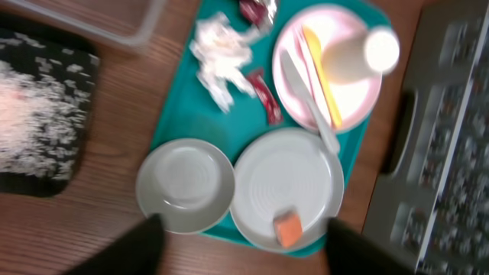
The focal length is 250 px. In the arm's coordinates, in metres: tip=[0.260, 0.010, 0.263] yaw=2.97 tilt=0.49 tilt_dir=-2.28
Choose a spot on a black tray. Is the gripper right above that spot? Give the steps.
Black tray: at (46, 183)
Going straight down, the gripper lands at: (195, 154)
Offset right in the image ~ -0.184 m
Offset up in the image ~ -0.035 m
Image right, in the arm's axes = (cos(yaw), sin(yaw)) = (cos(2.97), sin(2.97)) = (-0.985, 0.171)
Image up, in the arm's axes = (-sin(yaw), cos(yaw)) = (-0.171, -0.985)
Move = offset right * image right + offset up * image up = -0.184 * (-0.985, 0.171) + (-0.035) * (-0.171, -0.985) = (0.187, 0.003) m
New position = tip + move = (0.260, 0.010) + (0.187, 0.003) = (0.447, 0.013) m
Length of the move = sqrt(0.187**2 + 0.003**2) = 0.187 m
Lined up (within 0.02 m)? 0.187 >= 0.02, so no
